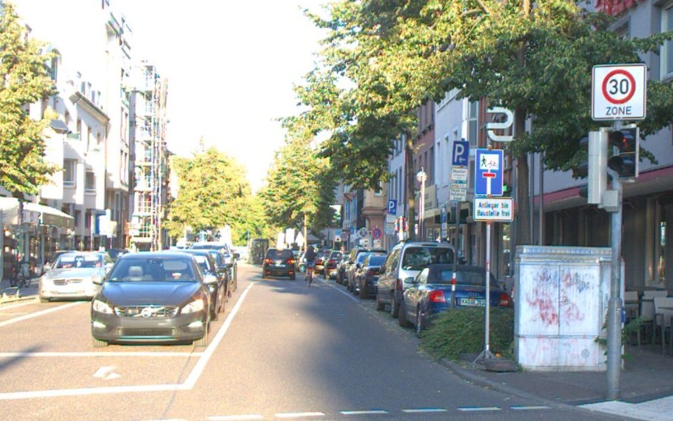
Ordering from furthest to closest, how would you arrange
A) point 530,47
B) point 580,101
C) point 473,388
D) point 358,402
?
point 530,47
point 580,101
point 473,388
point 358,402

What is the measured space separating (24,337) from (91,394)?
319 inches

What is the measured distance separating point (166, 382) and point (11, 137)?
68.9 feet

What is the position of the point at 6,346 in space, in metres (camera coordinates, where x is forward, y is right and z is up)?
(17.42, -5.18, -2.04)

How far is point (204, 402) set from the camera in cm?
1085

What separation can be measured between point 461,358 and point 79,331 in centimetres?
753

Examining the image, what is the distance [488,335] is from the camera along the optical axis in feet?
53.4

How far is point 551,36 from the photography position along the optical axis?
16641 millimetres

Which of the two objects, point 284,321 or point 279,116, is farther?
point 279,116

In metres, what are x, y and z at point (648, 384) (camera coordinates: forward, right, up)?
(13.10, 3.73, -1.98)

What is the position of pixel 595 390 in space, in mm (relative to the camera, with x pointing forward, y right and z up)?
(12746, 3011, -1990)

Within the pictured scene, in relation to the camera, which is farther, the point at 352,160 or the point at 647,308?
the point at 352,160

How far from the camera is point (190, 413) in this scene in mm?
10123

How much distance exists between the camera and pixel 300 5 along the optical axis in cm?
3291

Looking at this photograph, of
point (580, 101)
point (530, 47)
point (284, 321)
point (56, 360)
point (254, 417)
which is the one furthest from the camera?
point (284, 321)

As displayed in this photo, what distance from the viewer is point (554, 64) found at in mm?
14871

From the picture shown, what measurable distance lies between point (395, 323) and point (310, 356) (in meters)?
7.55

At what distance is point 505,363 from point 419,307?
21.5ft

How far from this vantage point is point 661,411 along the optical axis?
36.9ft

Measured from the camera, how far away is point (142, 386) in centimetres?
1202

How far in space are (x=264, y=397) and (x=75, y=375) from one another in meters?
2.95

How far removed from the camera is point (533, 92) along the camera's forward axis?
16835 mm

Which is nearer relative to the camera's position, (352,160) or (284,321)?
(284,321)
